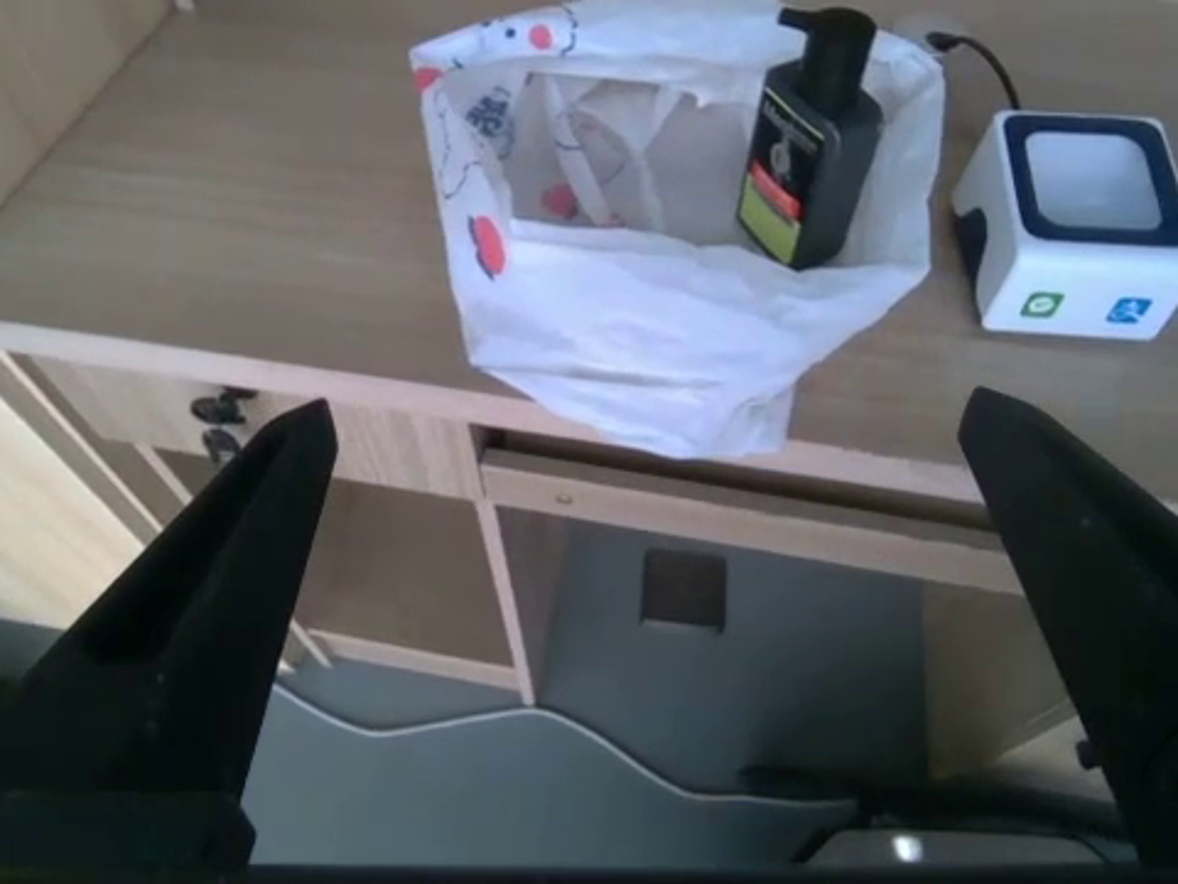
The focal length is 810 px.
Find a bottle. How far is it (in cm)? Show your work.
Position in the image: (818, 124)
Opposite edges: (758, 124), (875, 151)
Apparent span = sqrt((875 - 758)**2 + (151 - 124)**2) = 120 px
Actual span ~ 6.4 cm
Distance = focal length * actual span / apparent span = 810 * 6.4 / 120 = 43.2 cm
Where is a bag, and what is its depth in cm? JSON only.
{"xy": [636, 320], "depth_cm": 35.5}
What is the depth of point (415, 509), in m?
1.066
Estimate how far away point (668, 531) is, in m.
0.552
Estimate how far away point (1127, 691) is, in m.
0.090
